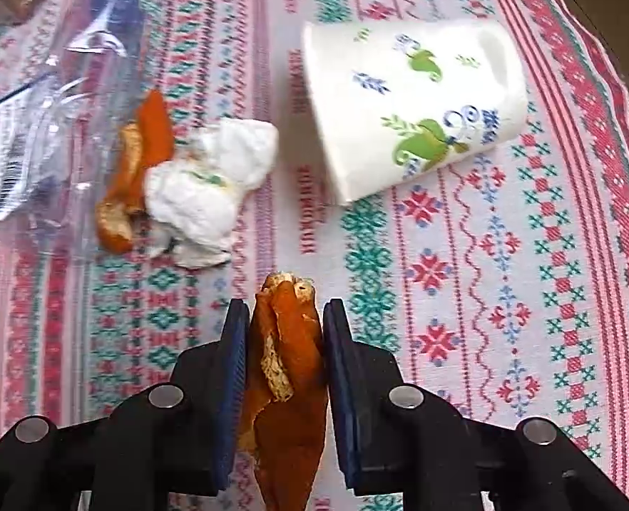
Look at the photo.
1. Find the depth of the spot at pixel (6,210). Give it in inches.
6.6 in
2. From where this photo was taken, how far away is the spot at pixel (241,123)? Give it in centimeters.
16.7 cm
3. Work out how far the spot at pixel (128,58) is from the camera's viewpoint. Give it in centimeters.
22.3 cm
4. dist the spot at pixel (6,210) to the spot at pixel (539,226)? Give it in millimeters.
242 mm
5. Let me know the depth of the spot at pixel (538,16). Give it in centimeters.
20.3 cm
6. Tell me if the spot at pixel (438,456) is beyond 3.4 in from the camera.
no
